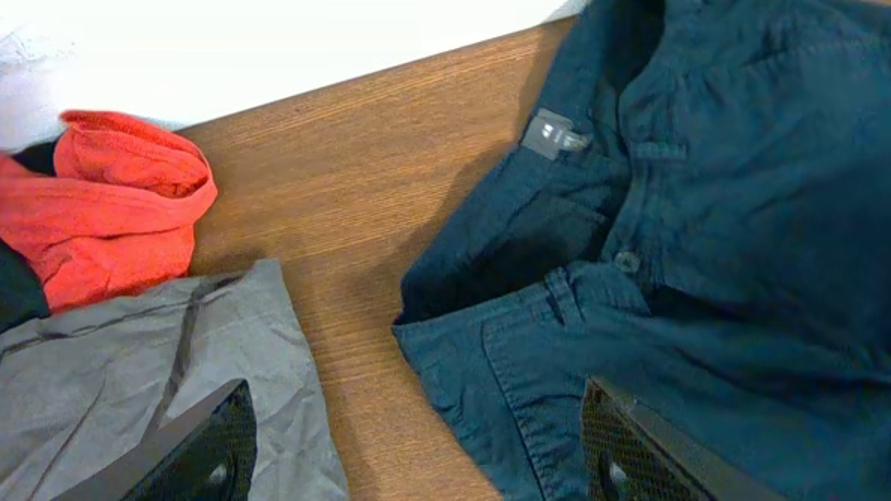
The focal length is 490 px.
Question: Toward the button @ [627, 261]: must the red cloth @ [95, 222] shift left or right in the frame? Return JSON.
Answer: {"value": "right"}

Question: Compared to the button @ [627, 261], does the grey garment @ [57, 390] lie to the left or the right in this wrist-camera image? Return JSON.
Answer: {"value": "left"}

Question: Compared to the navy cloth @ [668, 261], does the grey garment @ [57, 390] lie to the left or the right in this wrist-camera image? Return JSON.
Answer: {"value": "left"}

Question: Hey, if I nudge the gripper 100 millimetres forward, are the fingertips going to end up short of the navy cloth @ [668, 261]? Return JSON.
Answer: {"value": true}

Question: If the gripper were moved 350 millimetres forward, would its fingertips pass beyond the grey garment @ [57, 390]? Return JSON.
Answer: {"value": true}

